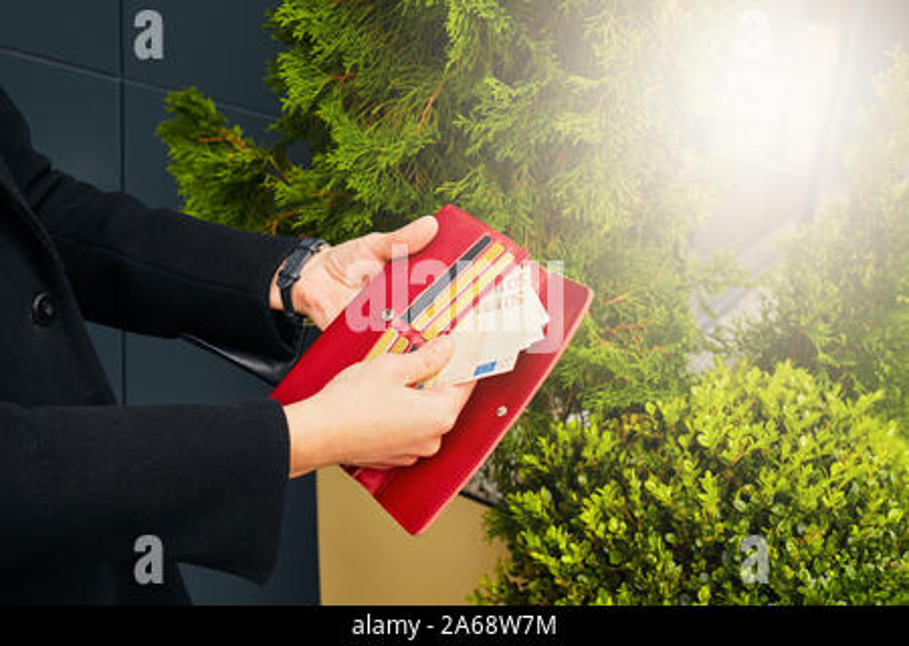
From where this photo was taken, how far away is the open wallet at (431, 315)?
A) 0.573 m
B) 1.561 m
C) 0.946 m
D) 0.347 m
A
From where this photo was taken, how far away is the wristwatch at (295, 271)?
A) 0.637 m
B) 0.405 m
A
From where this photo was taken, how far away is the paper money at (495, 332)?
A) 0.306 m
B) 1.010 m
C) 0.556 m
C
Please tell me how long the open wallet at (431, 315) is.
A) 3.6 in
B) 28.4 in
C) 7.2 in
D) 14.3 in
C
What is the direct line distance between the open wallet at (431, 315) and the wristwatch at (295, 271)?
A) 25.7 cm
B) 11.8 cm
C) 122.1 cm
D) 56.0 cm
B
